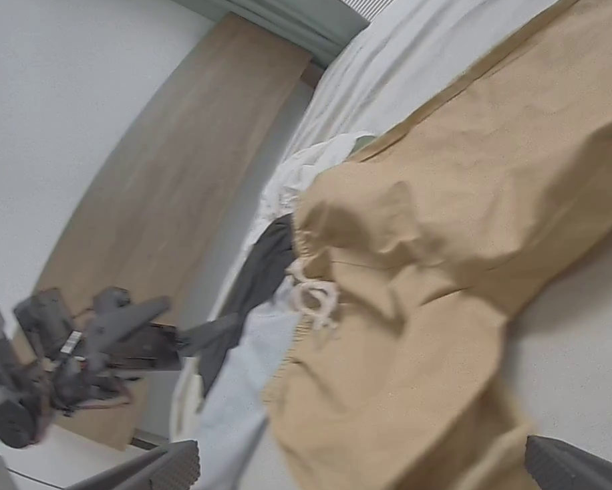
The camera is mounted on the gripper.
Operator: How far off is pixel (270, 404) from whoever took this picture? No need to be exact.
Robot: Approximately 14in
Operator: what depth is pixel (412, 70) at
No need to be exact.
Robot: Approximately 19in
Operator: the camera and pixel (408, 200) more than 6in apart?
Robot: Yes
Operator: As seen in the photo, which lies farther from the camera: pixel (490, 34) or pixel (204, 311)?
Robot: Pixel (204, 311)
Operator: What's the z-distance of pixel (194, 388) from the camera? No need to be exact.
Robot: Approximately 27in
